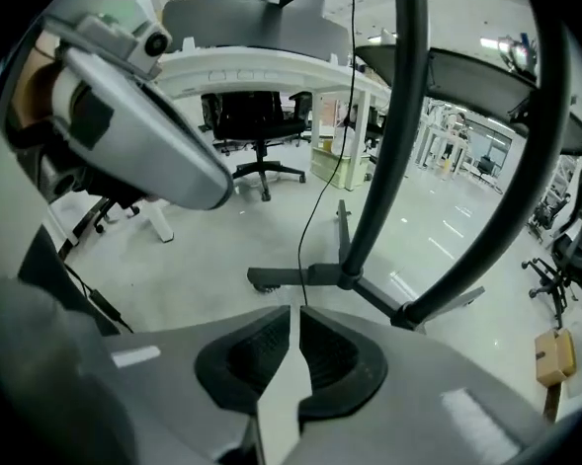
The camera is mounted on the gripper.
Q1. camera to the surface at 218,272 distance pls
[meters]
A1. 0.506

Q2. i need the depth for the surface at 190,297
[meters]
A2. 0.423

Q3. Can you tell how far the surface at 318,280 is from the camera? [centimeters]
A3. 37.4

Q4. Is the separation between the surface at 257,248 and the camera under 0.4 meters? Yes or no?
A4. No

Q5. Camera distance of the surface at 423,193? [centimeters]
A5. 113.3

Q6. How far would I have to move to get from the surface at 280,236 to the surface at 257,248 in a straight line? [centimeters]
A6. 11.7

